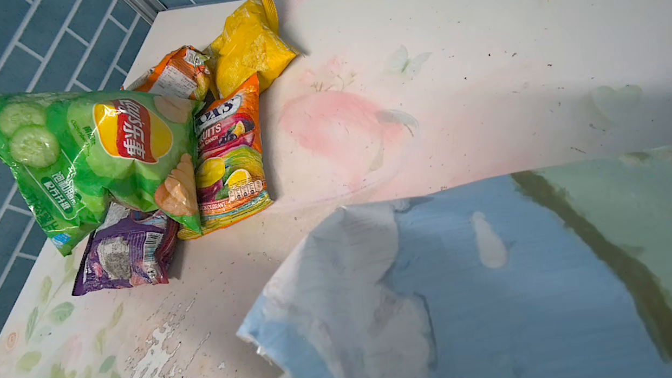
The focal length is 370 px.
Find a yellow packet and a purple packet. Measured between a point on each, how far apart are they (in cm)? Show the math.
Yellow packet: pixel (247, 51), depth ≈ 45.2 cm
Purple packet: pixel (128, 254), depth ≈ 41.8 cm
Gap across the image ≈ 26.4 cm
Depth gap = 45.2 - 41.8 = 3.4 cm
Total distance = sqrt(gap across the image^2 + depth gap^2) = sqrt(26.4^2 + 3.4^2) = 26.6 cm
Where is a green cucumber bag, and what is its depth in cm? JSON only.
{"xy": [85, 148], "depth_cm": 34.4}
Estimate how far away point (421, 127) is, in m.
0.361
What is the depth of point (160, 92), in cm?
45.6
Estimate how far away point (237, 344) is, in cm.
36.5
